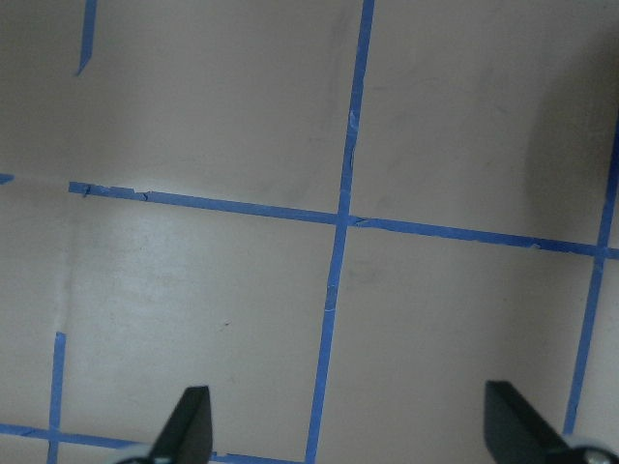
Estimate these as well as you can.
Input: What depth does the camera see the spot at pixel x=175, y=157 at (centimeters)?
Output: 40.2
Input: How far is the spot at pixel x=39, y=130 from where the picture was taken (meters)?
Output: 0.402
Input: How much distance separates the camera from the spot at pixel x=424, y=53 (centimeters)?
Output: 39.2
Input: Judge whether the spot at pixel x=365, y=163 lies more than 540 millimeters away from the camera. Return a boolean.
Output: False
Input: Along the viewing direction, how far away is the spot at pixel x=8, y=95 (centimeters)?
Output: 39.9
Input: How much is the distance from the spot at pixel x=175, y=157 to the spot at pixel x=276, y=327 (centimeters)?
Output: 17.9
